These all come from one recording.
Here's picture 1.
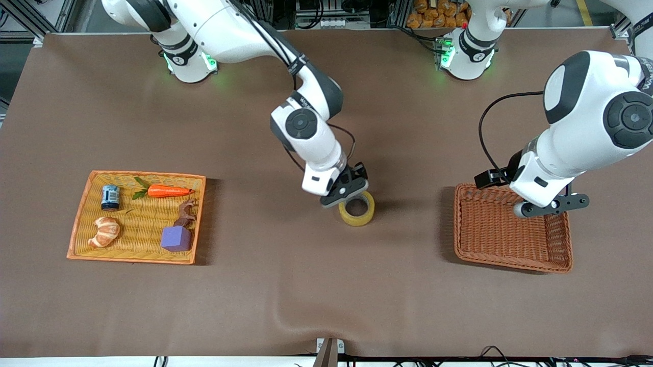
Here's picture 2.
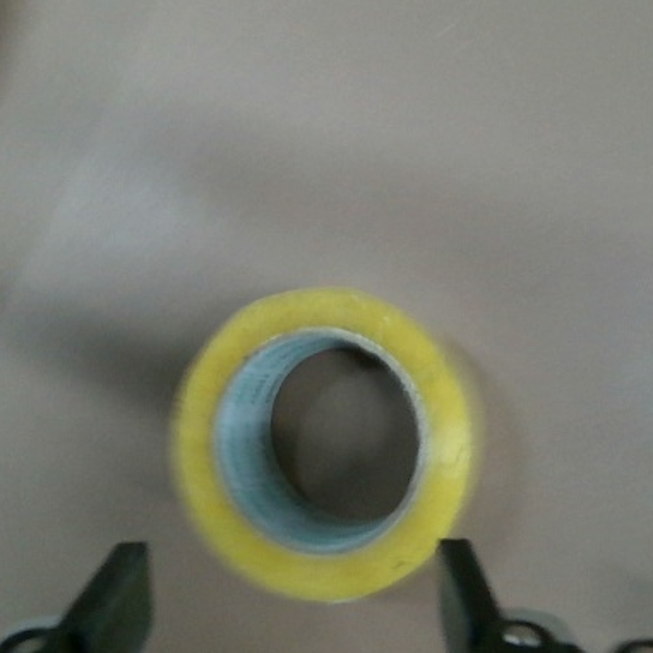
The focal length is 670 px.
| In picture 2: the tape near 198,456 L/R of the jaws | Left |
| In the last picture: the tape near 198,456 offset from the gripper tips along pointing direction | 69 millimetres |
